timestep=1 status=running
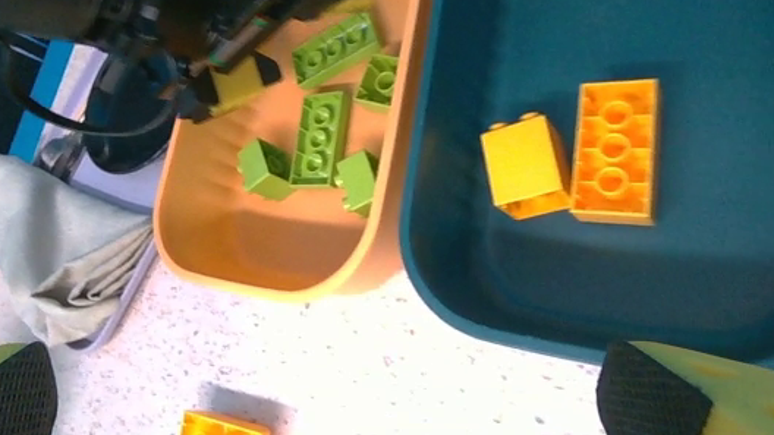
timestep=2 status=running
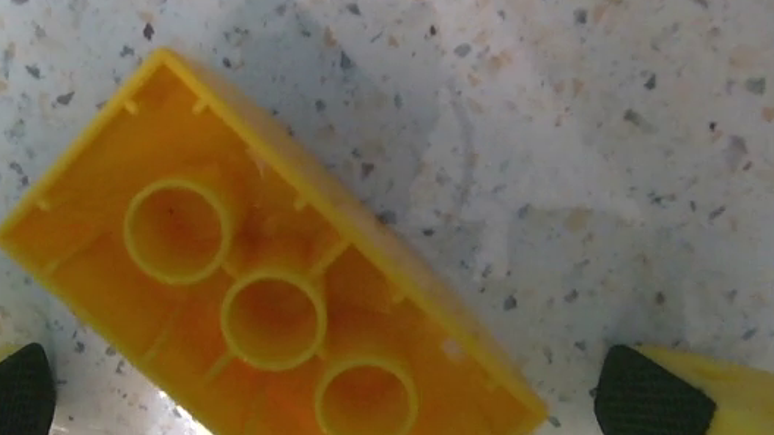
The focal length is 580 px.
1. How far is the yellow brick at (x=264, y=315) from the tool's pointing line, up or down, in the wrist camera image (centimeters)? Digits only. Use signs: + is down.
-2.1
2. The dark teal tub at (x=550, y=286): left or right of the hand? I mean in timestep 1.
right
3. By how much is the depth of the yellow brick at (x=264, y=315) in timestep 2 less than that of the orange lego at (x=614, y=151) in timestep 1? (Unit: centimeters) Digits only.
18.5
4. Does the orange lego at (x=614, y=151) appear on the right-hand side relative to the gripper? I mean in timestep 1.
yes
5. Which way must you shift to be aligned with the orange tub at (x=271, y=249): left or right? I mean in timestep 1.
left
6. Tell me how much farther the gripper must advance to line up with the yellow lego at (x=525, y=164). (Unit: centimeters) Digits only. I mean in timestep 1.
17.3
